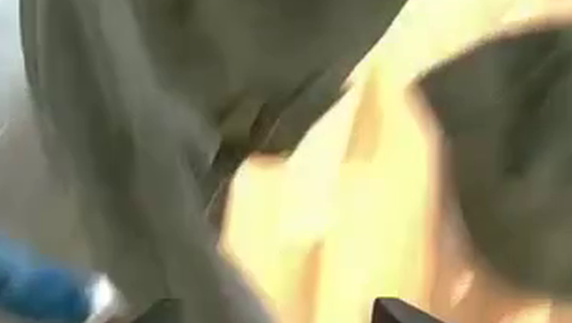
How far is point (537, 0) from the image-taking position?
0.563 meters

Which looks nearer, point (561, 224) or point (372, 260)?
point (561, 224)

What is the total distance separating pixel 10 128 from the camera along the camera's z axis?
1.955 metres

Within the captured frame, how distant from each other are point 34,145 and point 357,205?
1615mm

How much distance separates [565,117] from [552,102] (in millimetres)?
10

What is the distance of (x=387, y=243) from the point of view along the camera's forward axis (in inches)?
19.68

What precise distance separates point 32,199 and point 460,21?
5.055ft

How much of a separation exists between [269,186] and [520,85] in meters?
0.271

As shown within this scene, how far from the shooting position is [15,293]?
3.488 feet

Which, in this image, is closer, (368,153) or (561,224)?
(561,224)

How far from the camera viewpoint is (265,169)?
0.566 metres

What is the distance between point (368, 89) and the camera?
22.56 inches

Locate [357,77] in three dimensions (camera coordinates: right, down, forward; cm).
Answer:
(6.5, -7.7, 58.2)

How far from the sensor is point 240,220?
54.9cm

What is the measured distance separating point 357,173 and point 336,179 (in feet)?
0.061

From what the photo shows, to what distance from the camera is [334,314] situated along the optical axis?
1.591 feet

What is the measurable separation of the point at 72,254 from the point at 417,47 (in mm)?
1338

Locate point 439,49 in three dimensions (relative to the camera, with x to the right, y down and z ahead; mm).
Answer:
(137, -99, 570)

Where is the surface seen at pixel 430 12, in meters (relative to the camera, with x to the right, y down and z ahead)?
(0.133, -0.137, 0.591)

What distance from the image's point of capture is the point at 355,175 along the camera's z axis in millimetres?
537
